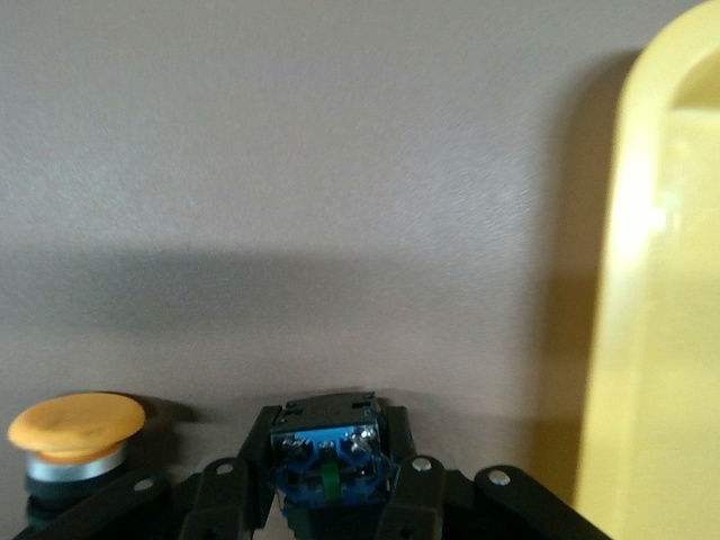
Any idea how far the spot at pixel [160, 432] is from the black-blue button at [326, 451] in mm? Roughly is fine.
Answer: 77
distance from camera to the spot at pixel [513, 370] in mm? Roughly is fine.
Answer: 162
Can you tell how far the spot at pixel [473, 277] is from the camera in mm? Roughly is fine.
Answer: 161
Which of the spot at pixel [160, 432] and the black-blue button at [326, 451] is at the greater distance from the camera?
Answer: spot at pixel [160, 432]
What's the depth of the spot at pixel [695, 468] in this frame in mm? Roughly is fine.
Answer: 164
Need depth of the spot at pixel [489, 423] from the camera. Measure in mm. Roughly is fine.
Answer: 163
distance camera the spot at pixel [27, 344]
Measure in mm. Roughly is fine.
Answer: 166
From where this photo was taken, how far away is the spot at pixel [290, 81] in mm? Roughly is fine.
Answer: 159
